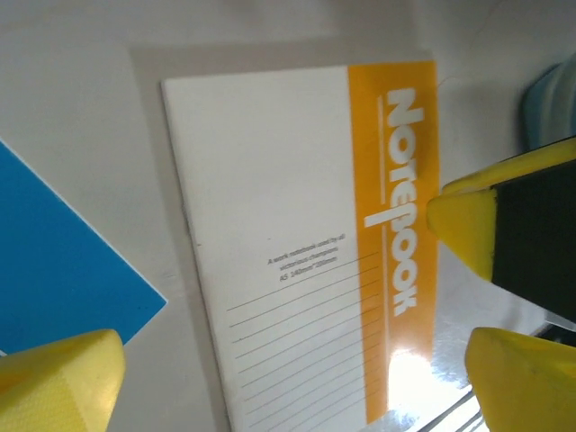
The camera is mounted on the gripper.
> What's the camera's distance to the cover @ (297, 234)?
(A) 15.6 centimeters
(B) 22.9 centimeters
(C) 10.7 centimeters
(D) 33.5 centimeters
(A)
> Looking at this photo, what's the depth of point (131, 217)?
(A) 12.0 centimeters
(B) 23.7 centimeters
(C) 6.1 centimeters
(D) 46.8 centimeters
(A)
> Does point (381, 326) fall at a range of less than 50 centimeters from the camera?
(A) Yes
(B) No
(A)
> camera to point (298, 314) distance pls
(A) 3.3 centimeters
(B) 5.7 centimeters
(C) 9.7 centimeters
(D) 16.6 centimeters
(D)
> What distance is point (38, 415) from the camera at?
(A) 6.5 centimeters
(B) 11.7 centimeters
(A)
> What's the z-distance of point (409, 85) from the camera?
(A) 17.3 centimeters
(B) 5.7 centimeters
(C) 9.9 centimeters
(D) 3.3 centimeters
(A)
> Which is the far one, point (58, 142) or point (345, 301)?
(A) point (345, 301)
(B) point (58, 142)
(A)
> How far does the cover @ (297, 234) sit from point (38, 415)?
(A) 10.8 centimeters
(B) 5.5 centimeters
(A)
